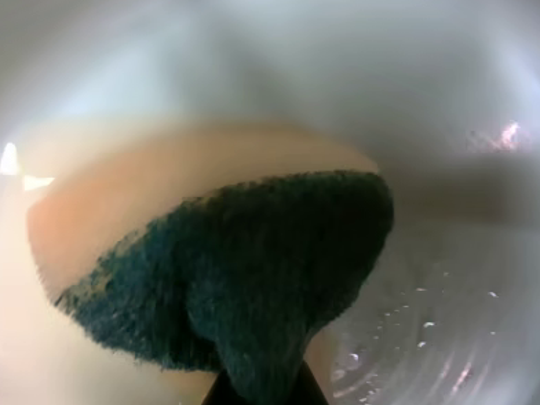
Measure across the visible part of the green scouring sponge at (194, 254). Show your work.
Actual size: about 5.0 cm
Edge pixels: (151, 361), (248, 125)
Size in the image = sqrt((248 - 151)^2 + (361 - 125)^2) = 255 px
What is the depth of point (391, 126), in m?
0.094
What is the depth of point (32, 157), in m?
0.078
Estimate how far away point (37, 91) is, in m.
0.075
